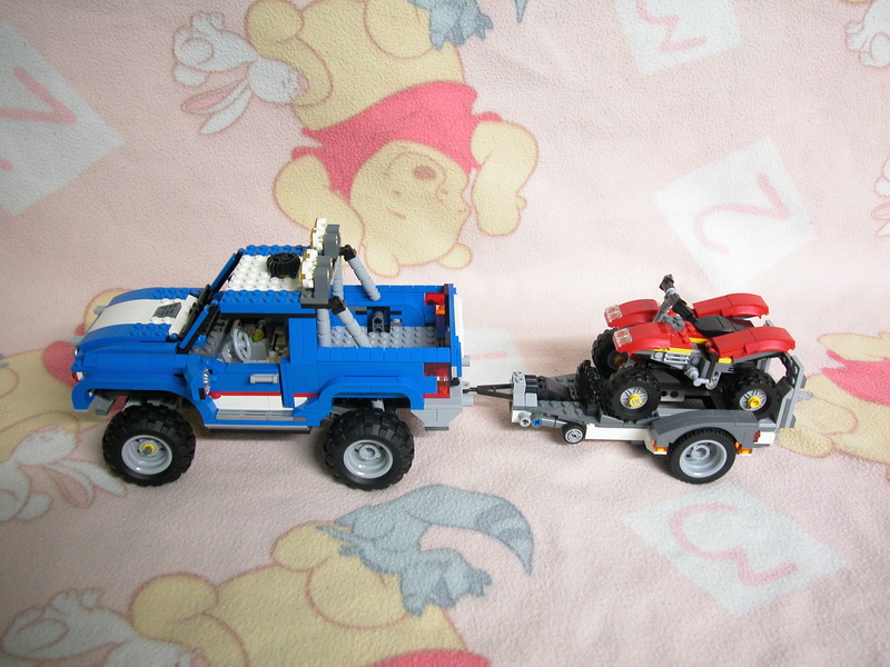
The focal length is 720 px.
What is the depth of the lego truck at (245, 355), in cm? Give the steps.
Edge pixels: (73, 355), (462, 355)
Actual size ≈ 25.9 cm
Apparent size = 462 - 73 = 389 px
Distance from the camera = focal length · actual size / apparent size = 720 · 25.9 / 389 = 47.9 cm
